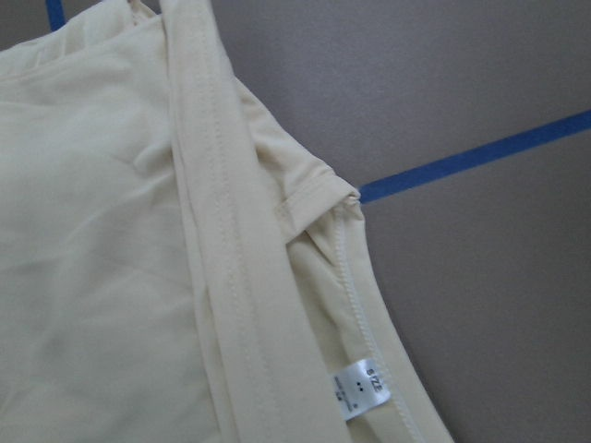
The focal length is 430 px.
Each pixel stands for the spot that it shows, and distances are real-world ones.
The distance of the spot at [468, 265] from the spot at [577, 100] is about 4 in.
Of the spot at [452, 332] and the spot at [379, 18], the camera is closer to the spot at [452, 332].
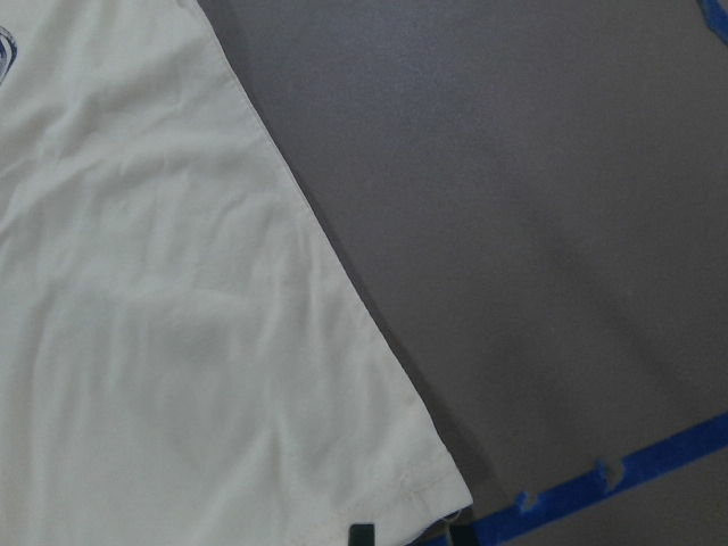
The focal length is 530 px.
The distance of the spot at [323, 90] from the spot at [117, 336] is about 6 in.
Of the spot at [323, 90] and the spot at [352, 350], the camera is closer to the spot at [352, 350].
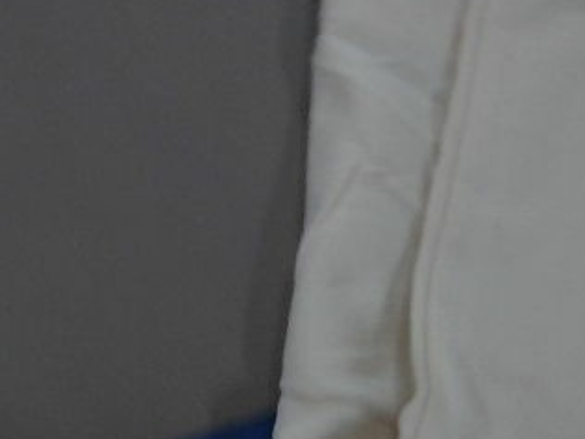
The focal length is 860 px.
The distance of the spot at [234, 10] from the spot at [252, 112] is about 1 in.
